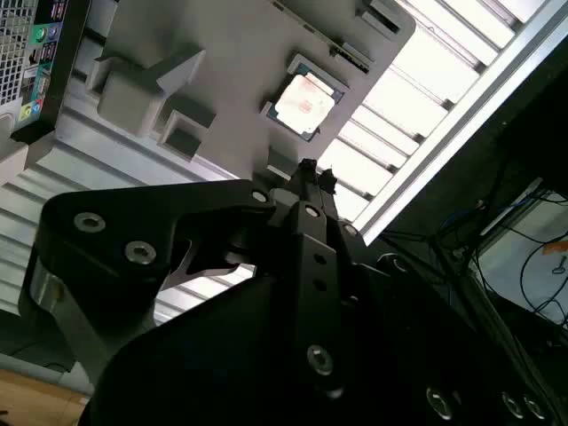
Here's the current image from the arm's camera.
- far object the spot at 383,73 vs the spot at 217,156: spot at 217,156
